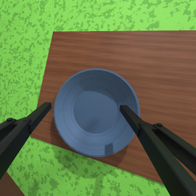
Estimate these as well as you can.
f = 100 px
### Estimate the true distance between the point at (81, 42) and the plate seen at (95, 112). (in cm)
15.7

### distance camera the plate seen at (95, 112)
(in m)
0.202

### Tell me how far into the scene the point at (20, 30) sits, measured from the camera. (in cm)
26.1

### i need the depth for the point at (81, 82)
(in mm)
202

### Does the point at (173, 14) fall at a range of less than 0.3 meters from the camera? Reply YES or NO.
YES

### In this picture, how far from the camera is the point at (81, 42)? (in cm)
22.5

